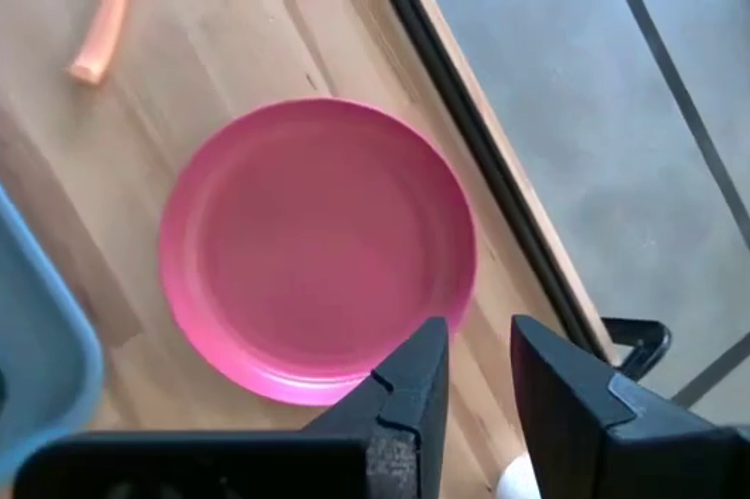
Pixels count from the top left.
Query: need the TCP aimed at the orange-tan handle, camera frame up or down?
Result: To be aimed dead at the orange-tan handle, I should move in my camera view up.
Query: Say whether the arm needs to shift left or right to align with the orange-tan handle.
Result: In this image, the orange-tan handle sits on the gripper's left.
Query: If we only count the gripper's forward direction, how far is the orange-tan handle from the fingertips, in millimetres?
Result: Looking down the gripper's axis, the fingertips are behind the orange-tan handle by 288 mm.
